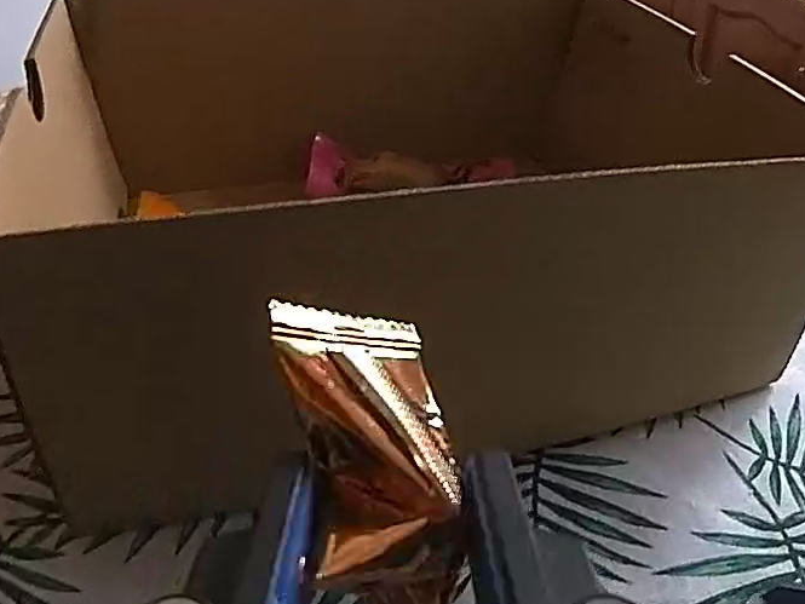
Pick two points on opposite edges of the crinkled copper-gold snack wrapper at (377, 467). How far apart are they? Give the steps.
True size ≈ 2.1 cm
Opposite edges: (326, 476), (453, 455)
Size in pixels = sqrt((453 - 326)^2 + (476 - 455)^2) = 129 px
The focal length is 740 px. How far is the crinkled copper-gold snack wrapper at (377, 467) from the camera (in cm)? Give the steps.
Distance from the camera = focal length * true size / size in pixels = 740 * 2.1 / 129 = 12.0 cm
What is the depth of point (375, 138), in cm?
42.8
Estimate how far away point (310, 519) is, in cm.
10.7
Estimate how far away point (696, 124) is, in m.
0.34
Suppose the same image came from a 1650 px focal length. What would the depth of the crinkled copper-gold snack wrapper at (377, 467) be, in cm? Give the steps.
Distance from the camera = focal length * true size / size in pixels = 1650 * 2.1 / 129 = 26.9 cm
